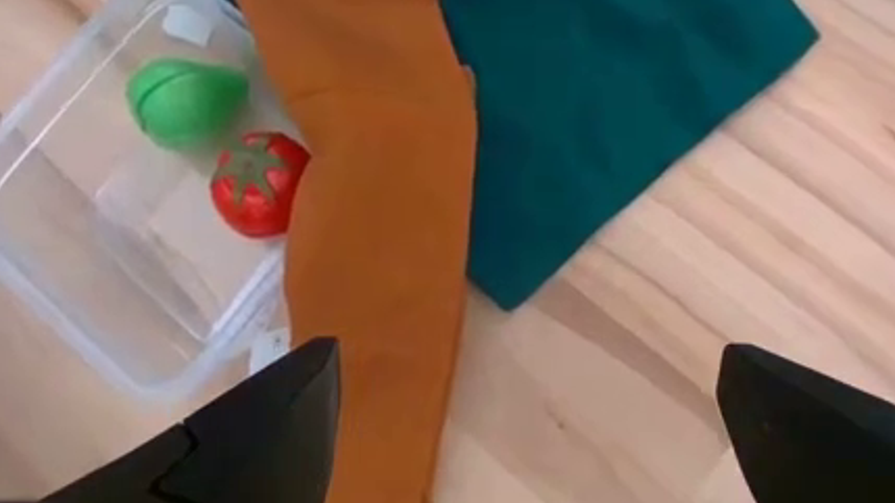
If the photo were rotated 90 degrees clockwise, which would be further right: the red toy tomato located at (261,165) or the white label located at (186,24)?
the white label
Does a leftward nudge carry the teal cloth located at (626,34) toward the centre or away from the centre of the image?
toward the centre
